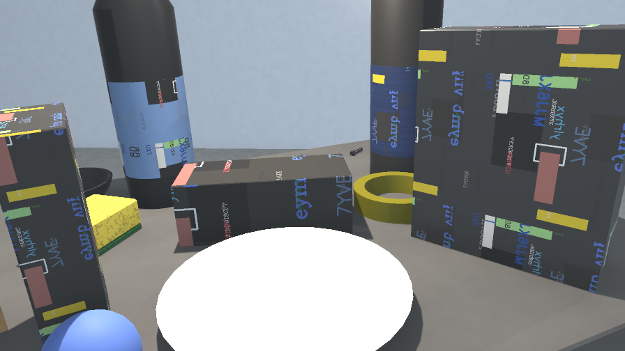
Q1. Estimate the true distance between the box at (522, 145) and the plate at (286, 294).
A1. It's about 22.7 centimetres.

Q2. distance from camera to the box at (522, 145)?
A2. 36.0 centimetres or so.

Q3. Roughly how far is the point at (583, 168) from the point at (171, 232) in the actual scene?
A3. I get 39.4 centimetres.

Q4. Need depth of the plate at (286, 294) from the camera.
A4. I'd estimate 36.5 centimetres.

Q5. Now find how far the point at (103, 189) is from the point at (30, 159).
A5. Around 30.6 centimetres.

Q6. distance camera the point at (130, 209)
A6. 47.8 centimetres or so.

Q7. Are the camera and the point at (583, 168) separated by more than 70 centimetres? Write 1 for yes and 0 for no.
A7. 0

